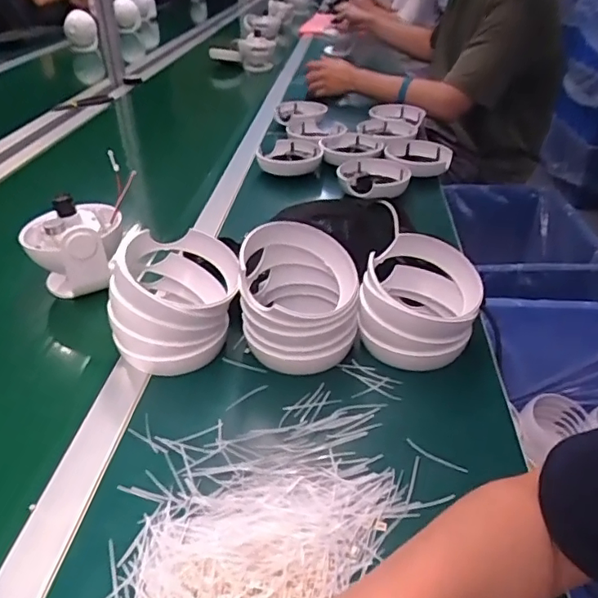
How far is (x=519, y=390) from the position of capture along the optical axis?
40.00 inches

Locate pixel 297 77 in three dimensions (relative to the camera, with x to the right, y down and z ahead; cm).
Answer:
(-0.3, -56.2, 137.8)

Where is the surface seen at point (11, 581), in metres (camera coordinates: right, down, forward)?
(-0.207, 0.203, 0.391)

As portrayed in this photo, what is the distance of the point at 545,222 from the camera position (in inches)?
54.49

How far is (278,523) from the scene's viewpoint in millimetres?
395

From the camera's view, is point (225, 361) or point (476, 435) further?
point (225, 361)

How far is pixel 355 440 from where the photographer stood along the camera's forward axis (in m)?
0.473

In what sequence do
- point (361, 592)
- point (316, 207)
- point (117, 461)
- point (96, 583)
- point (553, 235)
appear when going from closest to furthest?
point (361, 592)
point (96, 583)
point (117, 461)
point (316, 207)
point (553, 235)

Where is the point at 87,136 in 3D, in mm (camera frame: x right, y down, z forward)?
(-564, -434, 1448)

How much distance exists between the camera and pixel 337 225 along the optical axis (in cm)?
71.0

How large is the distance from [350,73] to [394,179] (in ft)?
2.046

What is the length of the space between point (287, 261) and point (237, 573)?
317 mm

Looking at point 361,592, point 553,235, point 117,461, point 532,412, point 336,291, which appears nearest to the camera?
point 361,592

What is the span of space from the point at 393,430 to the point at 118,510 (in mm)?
234

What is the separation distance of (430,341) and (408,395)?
5.6 centimetres

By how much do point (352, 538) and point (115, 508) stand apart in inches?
7.14

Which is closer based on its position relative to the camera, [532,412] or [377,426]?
[377,426]

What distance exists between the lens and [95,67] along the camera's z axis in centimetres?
219.6

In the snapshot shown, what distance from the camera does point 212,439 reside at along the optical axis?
47.8cm

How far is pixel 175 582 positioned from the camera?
0.359 m

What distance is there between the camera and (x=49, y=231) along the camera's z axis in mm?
621

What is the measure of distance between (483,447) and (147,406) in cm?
31.7

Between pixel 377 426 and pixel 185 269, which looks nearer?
pixel 377 426
